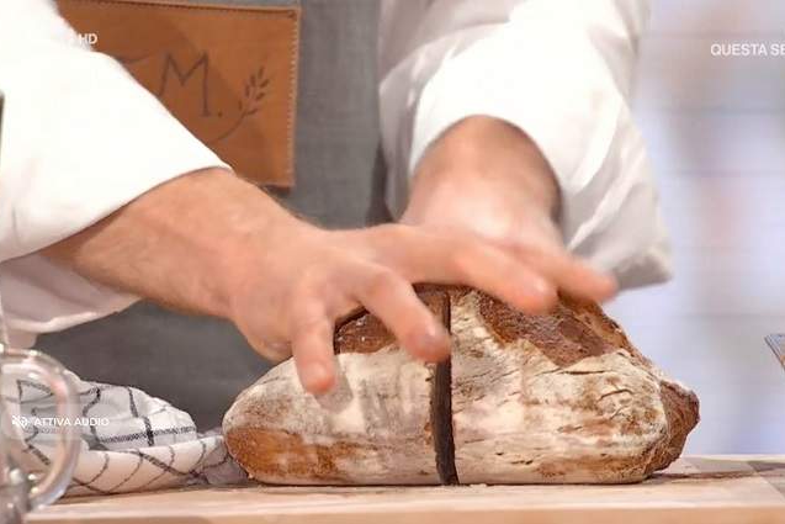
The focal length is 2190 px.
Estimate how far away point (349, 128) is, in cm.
171.8
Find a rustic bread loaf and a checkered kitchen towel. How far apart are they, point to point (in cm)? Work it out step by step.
Rustic bread loaf: pixel (471, 406), depth ≈ 121.3 cm
Checkered kitchen towel: pixel (120, 439), depth ≈ 127.5 cm
Offset across the image ≈ 20.5 cm
Depth offset = 127.5 − 121.3 = 6.2 cm
Straight-line distance = √(offset across the image² + depth offset²) = √(20.5² + 6.2²) = 21.4 cm
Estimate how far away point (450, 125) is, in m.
1.455
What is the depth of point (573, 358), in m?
1.221
